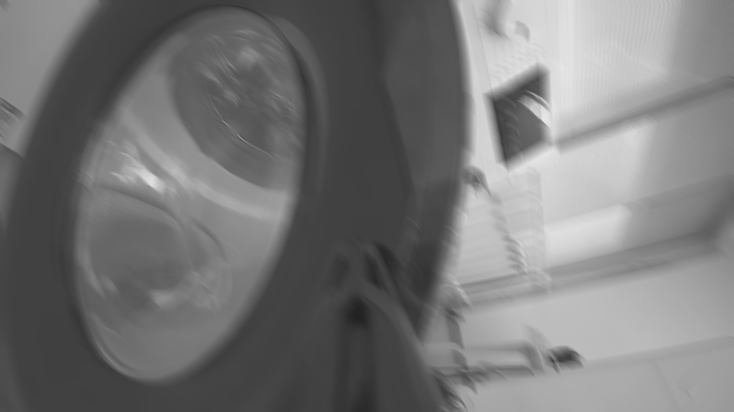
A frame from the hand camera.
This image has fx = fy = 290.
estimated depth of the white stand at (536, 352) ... 133 cm
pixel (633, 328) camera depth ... 183 cm
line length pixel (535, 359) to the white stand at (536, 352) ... 3 cm
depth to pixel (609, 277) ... 208 cm
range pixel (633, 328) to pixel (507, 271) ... 83 cm
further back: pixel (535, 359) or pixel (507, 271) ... pixel (507, 271)
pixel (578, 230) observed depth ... 196 cm
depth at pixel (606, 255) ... 214 cm
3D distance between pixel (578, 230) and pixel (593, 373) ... 113 cm
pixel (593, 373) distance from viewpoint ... 111 cm
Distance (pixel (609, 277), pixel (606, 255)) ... 16 cm
